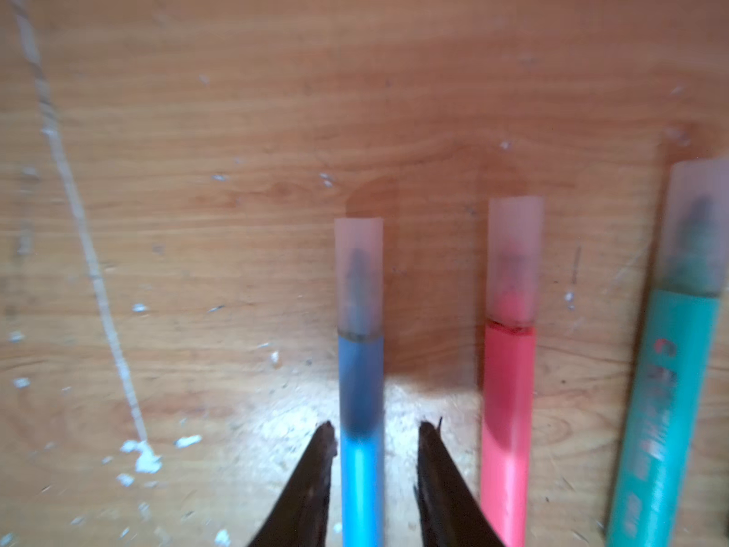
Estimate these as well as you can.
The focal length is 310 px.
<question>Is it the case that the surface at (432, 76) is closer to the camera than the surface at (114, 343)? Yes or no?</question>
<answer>yes</answer>
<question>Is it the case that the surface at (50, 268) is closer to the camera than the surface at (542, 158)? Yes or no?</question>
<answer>no</answer>
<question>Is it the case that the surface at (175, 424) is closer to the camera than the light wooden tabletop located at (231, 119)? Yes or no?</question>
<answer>no</answer>
